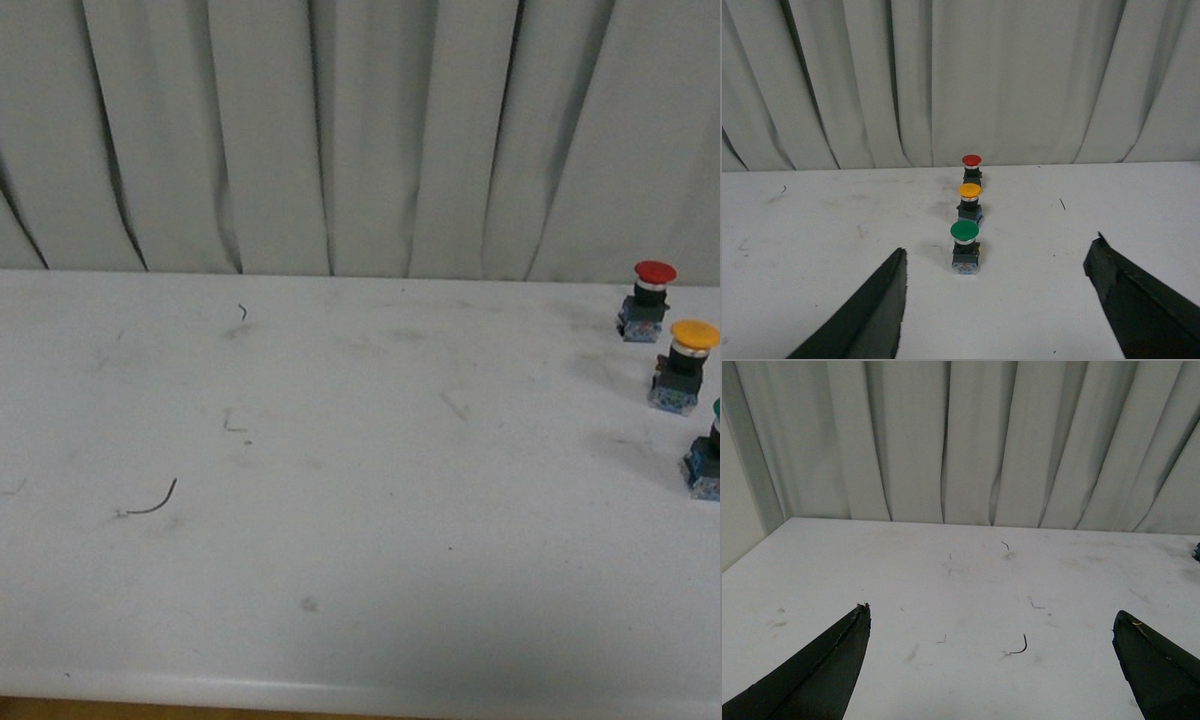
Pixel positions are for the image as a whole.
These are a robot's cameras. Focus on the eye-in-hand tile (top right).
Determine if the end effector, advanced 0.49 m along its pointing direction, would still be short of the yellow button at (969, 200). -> no
